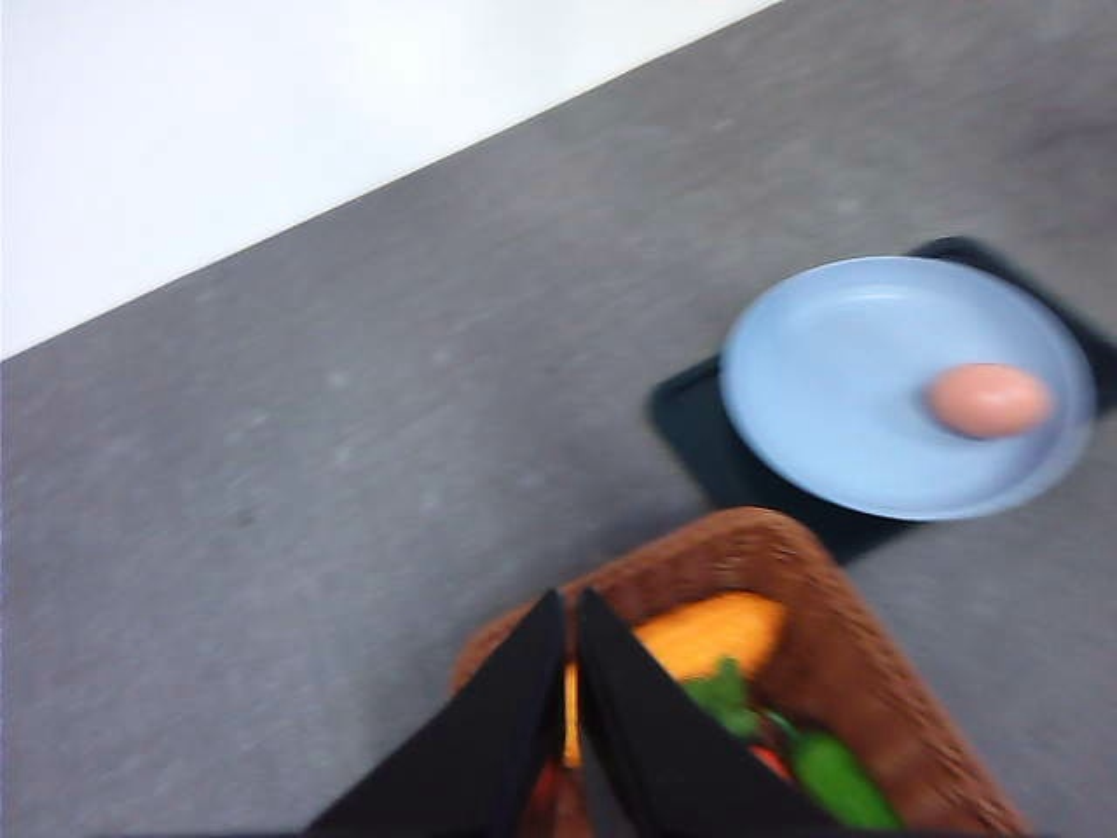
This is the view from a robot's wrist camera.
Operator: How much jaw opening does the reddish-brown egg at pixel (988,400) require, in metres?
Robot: Maybe 0.044 m.
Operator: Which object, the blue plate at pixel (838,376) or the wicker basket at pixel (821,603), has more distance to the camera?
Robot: Looks like the blue plate.
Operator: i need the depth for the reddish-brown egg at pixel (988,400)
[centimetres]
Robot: 46.5 cm, roughly.
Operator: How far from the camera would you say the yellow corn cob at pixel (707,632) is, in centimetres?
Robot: That's 39.5 cm.
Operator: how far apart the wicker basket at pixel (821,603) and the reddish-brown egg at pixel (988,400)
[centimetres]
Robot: My estimate is 17.2 cm.
